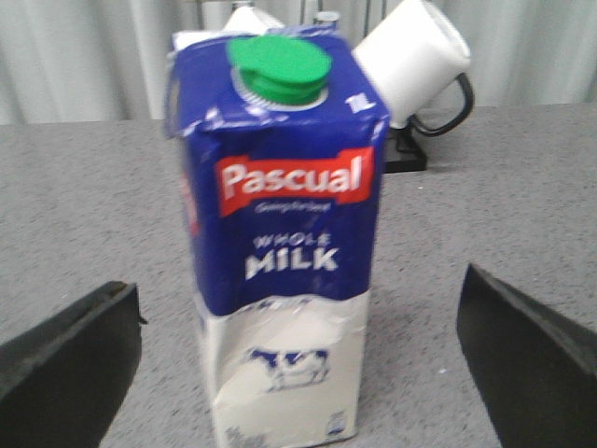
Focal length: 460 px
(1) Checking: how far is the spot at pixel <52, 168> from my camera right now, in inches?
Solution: 20.1 inches
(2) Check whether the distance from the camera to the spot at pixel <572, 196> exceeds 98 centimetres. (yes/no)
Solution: No
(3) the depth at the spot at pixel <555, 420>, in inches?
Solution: 2.7 inches
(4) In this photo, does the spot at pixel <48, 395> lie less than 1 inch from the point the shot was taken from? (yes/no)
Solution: No
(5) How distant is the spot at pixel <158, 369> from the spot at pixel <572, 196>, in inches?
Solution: 15.9 inches
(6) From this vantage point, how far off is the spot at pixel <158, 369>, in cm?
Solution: 29.2 centimetres
